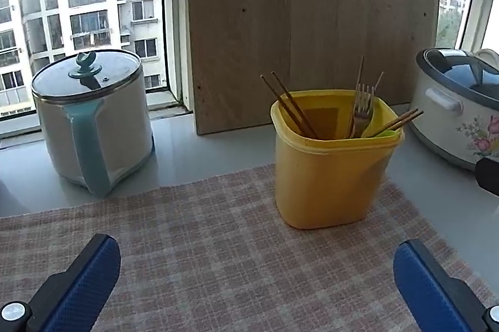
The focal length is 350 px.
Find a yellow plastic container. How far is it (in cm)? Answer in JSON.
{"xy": [332, 176], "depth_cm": 36.5}
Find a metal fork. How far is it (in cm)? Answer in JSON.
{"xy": [362, 112], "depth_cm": 41.4}
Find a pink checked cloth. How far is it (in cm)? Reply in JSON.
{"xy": [225, 295], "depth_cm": 34.3}
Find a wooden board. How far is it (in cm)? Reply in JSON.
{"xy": [309, 13], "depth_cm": 56.9}
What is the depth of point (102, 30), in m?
0.576
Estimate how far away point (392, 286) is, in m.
0.353
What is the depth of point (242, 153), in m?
0.559
